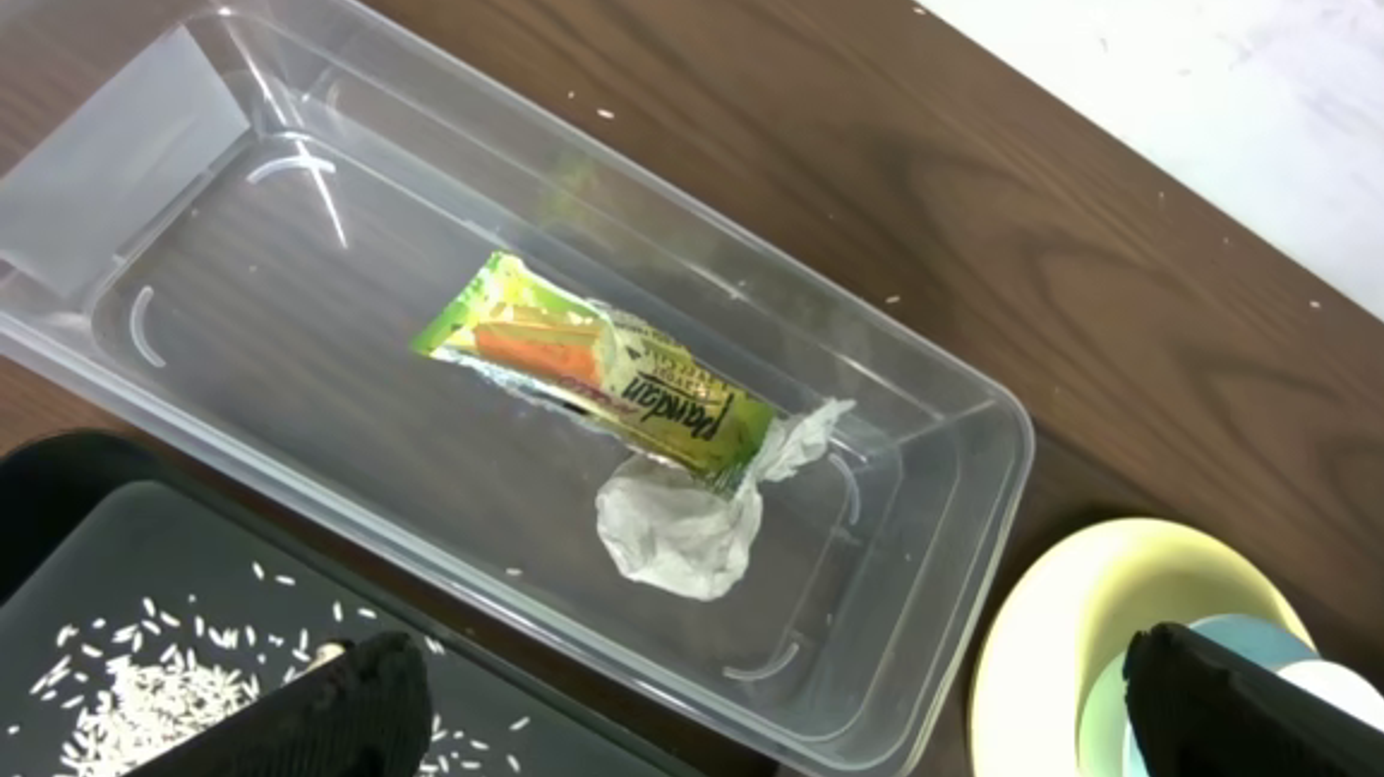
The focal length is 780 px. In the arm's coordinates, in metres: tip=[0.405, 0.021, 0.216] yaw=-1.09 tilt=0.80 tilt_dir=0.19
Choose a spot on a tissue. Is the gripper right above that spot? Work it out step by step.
Tissue: at (680, 526)
Spot straight below the gripper: (630, 651)
Gap right in the image ≈ 0.022 m
Gap up in the image ≈ 0.044 m
Image right, in the arm's axes = (cos(yaw), sin(yaw)) = (cos(-1.09), sin(-1.09)) = (0.462, -0.887)
Image up, in the arm's axes = (-sin(yaw), cos(yaw)) = (0.887, 0.462)
Move = gap right · image right + gap up · image up = 0.022 · (0.462, -0.887) + 0.044 · (0.887, 0.462) = (0.049, 0.001) m
Goal = tip + move = (0.405, 0.021) + (0.049, 0.001) = (0.454, 0.022) m
Length of the move = √(0.049² + 0.001²) = 0.049 m
Lined up (within 0.02 m)? 0.049 ≥ 0.02, so no
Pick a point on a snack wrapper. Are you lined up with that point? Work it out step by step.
Snack wrapper: at (600, 375)
Spot straight below the gripper: (630, 651)
Gap right in the image ≈ -0.011 m
Gap up in the image ≈ 0.099 m
Image right, in the arm's axes = (cos(yaw), sin(yaw)) = (cos(-1.09), sin(-1.09)) = (0.462, -0.887)
Image up, in the arm's axes = (-sin(yaw), cos(yaw)) = (0.887, 0.462)
Move = gap right · image right + gap up · image up = -0.011 · (0.462, -0.887) + 0.099 · (0.887, 0.462) = (0.083, 0.055) m
Goal = tip + move = (0.405, 0.021) + (0.083, 0.055) = (0.488, 0.076) m
Length of the move = √(0.083² + 0.055²) = 0.100 m
Lined up (within 0.02 m)? 0.100 ≥ 0.02, so no
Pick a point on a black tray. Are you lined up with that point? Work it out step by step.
Black tray: at (145, 588)
Spot straight below the gripper: (630, 651)
Gap right in the image ≈ -0.157 m
Gap up in the image ≈ 0.017 m
Image right, in the arm's axes = (cos(yaw), sin(yaw)) = (cos(-1.09), sin(-1.09)) = (0.462, -0.887)
Image up, in the arm's axes = (-sin(yaw), cos(yaw)) = (0.887, 0.462)
Move = gap right · image right + gap up · image up = -0.157 · (0.462, -0.887) + 0.017 · (0.887, 0.462) = (-0.057, 0.147) m
Goal = tip + move = (0.405, 0.021) + (-0.057, 0.147) = (0.348, 0.168) m
Length of the move = √((-0.057)² + 0.147²) = 0.158 m
Lined up (within 0.02 m)? 0.158 ≥ 0.02, so no
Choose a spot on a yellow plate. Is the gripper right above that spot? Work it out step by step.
Yellow plate: at (1054, 658)
Spot straight below the gripper: (630, 651)
Gap right in the image ≈ 0.191 m
Gap up in the image ≈ -0.002 m
Image right, in the arm's axes = (cos(yaw), sin(yaw)) = (cos(-1.09), sin(-1.09)) = (0.462, -0.887)
Image up, in the arm's axes = (-sin(yaw), cos(yaw)) = (0.887, 0.462)
Move = gap right · image right + gap up · image up = 0.191 · (0.462, -0.887) + (-0.002) · (0.887, 0.462) = (0.086, -0.170) m
Goal = tip + move = (0.405, 0.021) + (0.086, -0.170) = (0.491, -0.149) m
Length of the move = √(0.086² + (-0.170)²) = 0.191 m
Lined up (within 0.02 m)? 0.191 ≥ 0.02, so no
